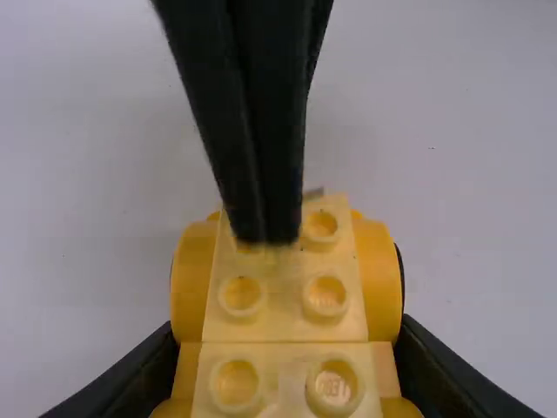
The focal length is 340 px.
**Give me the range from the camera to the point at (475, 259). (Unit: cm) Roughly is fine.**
~12 cm.

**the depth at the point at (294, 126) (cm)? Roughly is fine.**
~5 cm.

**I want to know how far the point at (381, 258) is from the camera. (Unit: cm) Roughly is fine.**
~8 cm.

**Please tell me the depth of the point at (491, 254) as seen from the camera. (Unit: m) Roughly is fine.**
~0.12 m.

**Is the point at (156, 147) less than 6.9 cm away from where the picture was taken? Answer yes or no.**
No.

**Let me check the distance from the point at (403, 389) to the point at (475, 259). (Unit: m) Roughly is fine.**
~0.06 m.

